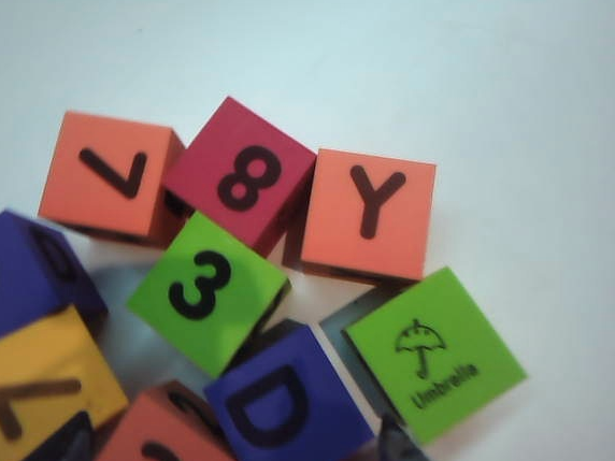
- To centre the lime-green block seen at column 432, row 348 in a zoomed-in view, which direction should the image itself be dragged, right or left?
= left
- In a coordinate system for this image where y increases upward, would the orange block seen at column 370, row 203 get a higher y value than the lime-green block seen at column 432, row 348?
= yes
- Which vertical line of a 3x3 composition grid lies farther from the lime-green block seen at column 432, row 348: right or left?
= left
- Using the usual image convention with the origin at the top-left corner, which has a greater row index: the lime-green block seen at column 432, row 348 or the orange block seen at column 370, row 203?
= the lime-green block
